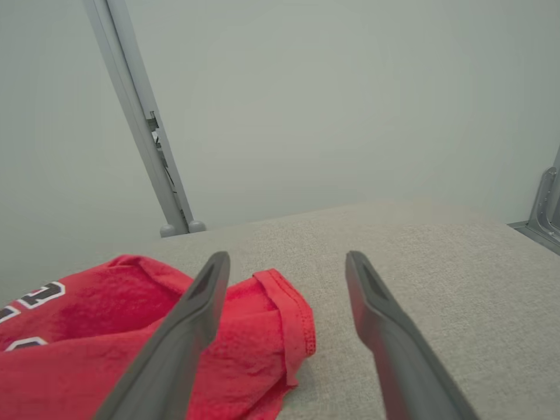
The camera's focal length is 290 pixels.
what is the distance from camera to the surface at (241, 70) minus the distance to the surface at (345, 378)
Answer:
43.4 centimetres
please estimate depth for the surface at (484, 77)
Answer:
66.0 centimetres
Who's farther from the camera here, the surface at (81, 227) or the surface at (324, 360)?
Answer:
The surface at (81, 227)
Looking at this photo, would you say the surface at (137, 26) is nearer to the camera than the surface at (385, 170)? True or false?
Answer:
True
